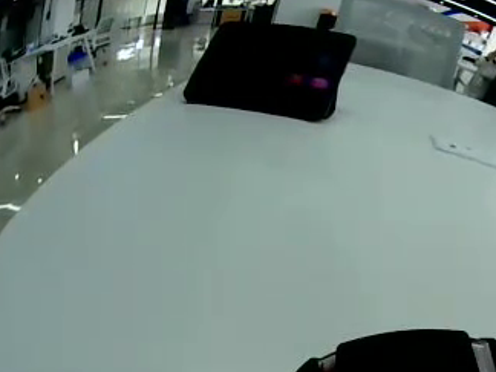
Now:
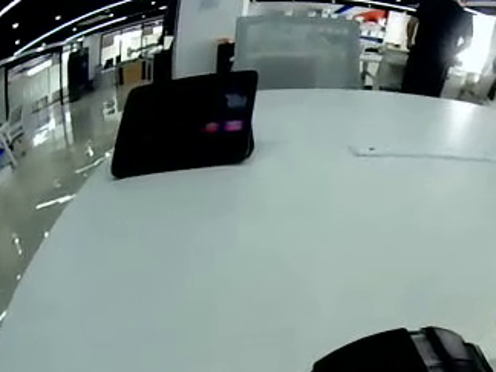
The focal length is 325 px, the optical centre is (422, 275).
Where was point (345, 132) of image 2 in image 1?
[428, 124]
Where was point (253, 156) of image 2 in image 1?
[331, 120]
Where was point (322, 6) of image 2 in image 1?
[429, 4]
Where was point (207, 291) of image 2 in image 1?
[244, 234]
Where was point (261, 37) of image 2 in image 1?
[364, 16]
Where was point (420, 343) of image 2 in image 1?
[480, 355]
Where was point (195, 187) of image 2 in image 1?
[263, 131]
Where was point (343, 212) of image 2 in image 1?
[409, 198]
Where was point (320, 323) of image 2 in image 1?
[355, 303]
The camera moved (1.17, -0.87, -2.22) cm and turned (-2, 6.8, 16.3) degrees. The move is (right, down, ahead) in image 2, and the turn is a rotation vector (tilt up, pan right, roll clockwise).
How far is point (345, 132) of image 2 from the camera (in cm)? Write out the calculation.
Same point in image 1: (428, 124)
Lens distortion: too large to triangulate
Depth by eye ≈ 55.3 cm
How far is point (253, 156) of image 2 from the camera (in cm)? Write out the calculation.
Same point in image 1: (331, 120)
Lens distortion: too large to triangulate
Depth by eye ≈ 40.8 cm
